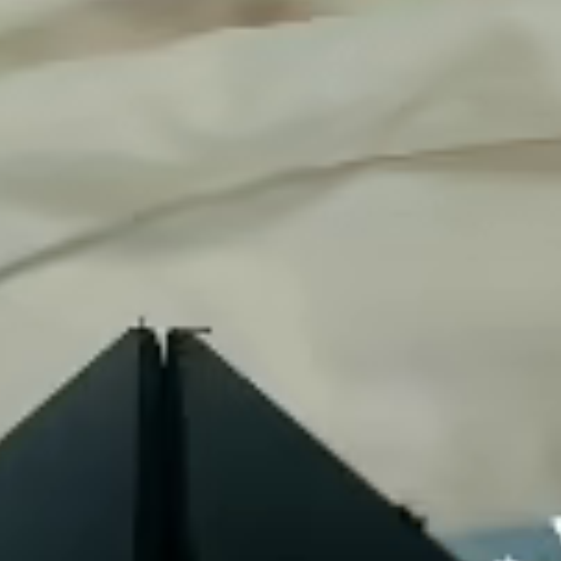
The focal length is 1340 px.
Out of the point at (63, 163) and the point at (452, 58), which is closer in?
point at (63, 163)
camera to the point at (402, 308) distance pls
Use millimeters. Digits only.
362
Depth of the point at (391, 380) from the viewer? Use millimeters. Digits only.
361
